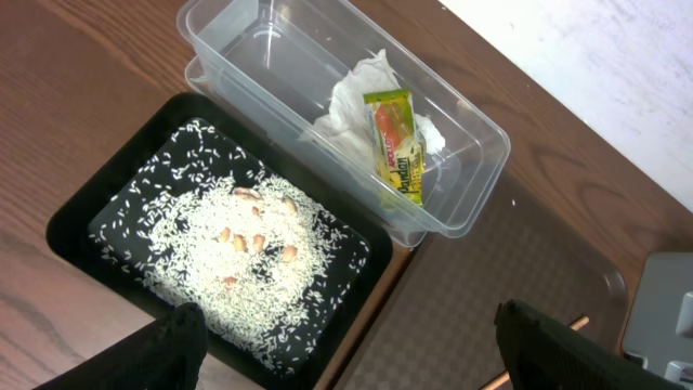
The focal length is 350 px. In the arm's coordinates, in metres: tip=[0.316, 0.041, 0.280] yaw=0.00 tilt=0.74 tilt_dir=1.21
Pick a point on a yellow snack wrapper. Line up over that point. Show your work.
Yellow snack wrapper: pixel (401, 145)
Spot straight below the gripper: (262, 286)
Error right in the picture ≈ 0.139 m
Error up in the picture ≈ 0.155 m
Picture right, in the arm's axes = (cos(yaw), sin(yaw)) = (cos(0.00), sin(0.00)) = (1.000, 0.000)
Picture up, in the arm's axes = (-sin(yaw), cos(yaw)) = (0.000, 1.000)
Move = error right · picture right + error up · picture up = 0.139 · (1.000, 0.000) + 0.155 · (0.000, 1.000) = (0.139, 0.155) m
Target = tip + move = (0.316, 0.041) + (0.139, 0.155) = (0.455, 0.196) m
Length of the move = √(0.139² + 0.155²) = 0.208 m
Already lined up (within 0.02 m)? 0.208 ≥ 0.02, so no
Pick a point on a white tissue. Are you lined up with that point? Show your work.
White tissue: pixel (342, 126)
Spot straight below the gripper: (262, 286)
Error right in the picture ≈ 0.078 m
Error up in the picture ≈ 0.179 m
Picture right, in the arm's axes = (cos(yaw), sin(yaw)) = (cos(0.00), sin(0.00)) = (1.000, 0.000)
Picture up, in the arm's axes = (-sin(yaw), cos(yaw)) = (0.000, 1.000)
Move = error right · picture right + error up · picture up = 0.078 · (1.000, 0.000) + 0.179 · (0.000, 1.000) = (0.078, 0.179) m
Target = tip + move = (0.316, 0.041) + (0.078, 0.179) = (0.394, 0.220) m
Length of the move = √(0.078² + 0.179²) = 0.195 m
Lined up (within 0.02 m)? 0.195 ≥ 0.02, so no
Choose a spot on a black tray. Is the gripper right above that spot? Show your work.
Black tray: pixel (88, 210)
Spot straight below the gripper: (262, 286)
Error right in the picture ≈ -0.165 m
Error up in the picture ≈ 0.069 m
Picture right, in the arm's axes = (cos(yaw), sin(yaw)) = (cos(0.00), sin(0.00)) = (1.000, 0.000)
Picture up, in the arm's axes = (-sin(yaw), cos(yaw)) = (0.000, 1.000)
Move = error right · picture right + error up · picture up = -0.165 · (1.000, 0.000) + 0.069 · (0.000, 1.000) = (-0.165, 0.069) m
Target = tip + move = (0.316, 0.041) + (-0.165, 0.069) = (0.151, 0.110) m
Length of the move = √((-0.165)² + 0.069²) = 0.179 m
Lined up (within 0.02 m)? 0.179 ≥ 0.02, so no
